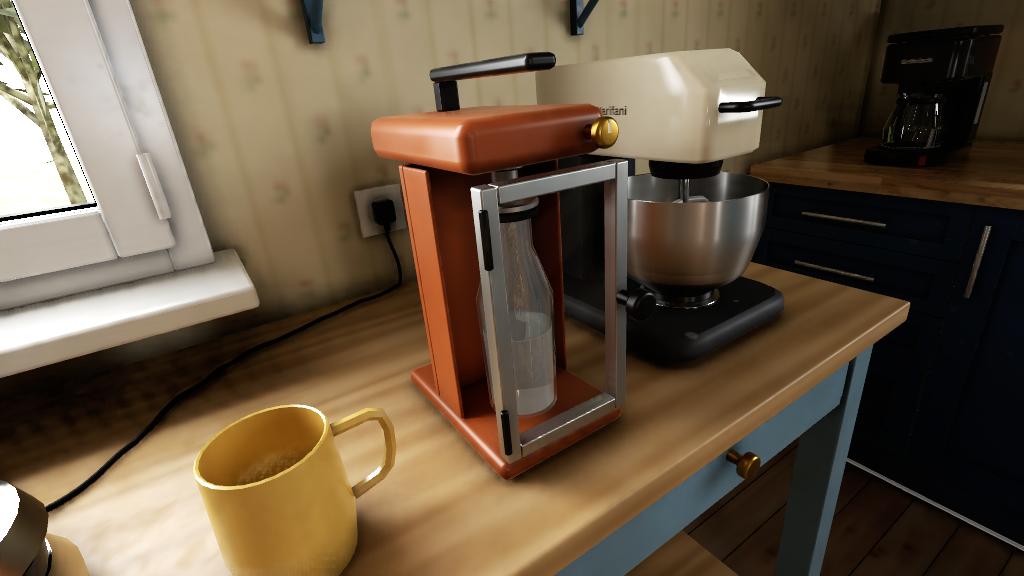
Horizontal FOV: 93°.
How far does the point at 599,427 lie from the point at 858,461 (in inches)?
58.55

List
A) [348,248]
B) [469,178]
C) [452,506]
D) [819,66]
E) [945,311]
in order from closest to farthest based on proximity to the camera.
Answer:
[452,506]
[469,178]
[348,248]
[945,311]
[819,66]

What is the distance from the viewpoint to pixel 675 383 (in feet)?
1.831

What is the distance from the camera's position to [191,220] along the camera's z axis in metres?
0.661

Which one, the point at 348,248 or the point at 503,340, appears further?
the point at 348,248

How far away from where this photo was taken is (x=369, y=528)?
0.406 m

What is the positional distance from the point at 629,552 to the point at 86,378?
750 millimetres

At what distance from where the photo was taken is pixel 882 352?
4.327ft

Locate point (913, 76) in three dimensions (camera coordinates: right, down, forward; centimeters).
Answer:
(98.2, -51.7, 119.5)

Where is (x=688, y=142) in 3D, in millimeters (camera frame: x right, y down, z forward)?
(197, -162, 544)

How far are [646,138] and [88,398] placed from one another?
78.1 centimetres

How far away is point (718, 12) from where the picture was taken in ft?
4.016

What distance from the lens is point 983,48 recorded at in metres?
1.160

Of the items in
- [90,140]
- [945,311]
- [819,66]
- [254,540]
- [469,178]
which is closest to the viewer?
[254,540]

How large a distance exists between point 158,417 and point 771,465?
164.4cm

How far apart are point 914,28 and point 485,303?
6.567ft

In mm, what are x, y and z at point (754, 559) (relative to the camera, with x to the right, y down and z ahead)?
(631, 707, 1272)

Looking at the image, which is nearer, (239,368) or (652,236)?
(652,236)

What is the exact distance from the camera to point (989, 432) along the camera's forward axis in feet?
3.867

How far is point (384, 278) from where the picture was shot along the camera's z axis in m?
0.922

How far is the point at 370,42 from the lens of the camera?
79.4 centimetres

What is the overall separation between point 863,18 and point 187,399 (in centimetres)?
212.5

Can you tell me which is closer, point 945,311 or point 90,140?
point 90,140
